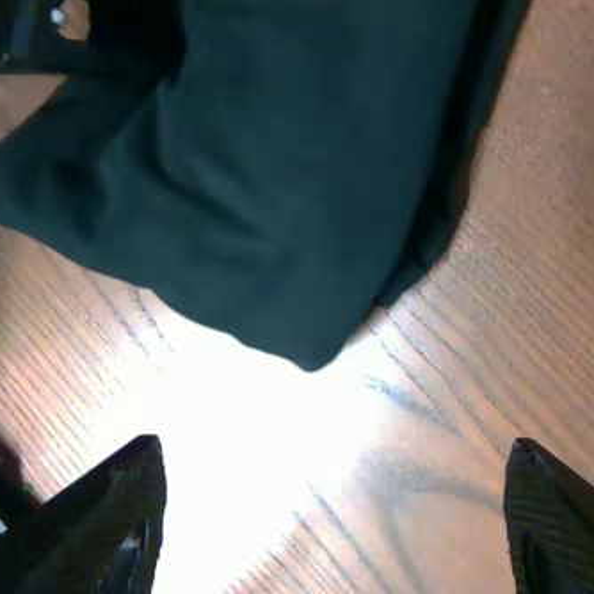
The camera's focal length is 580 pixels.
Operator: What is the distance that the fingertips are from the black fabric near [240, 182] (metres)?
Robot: 0.173
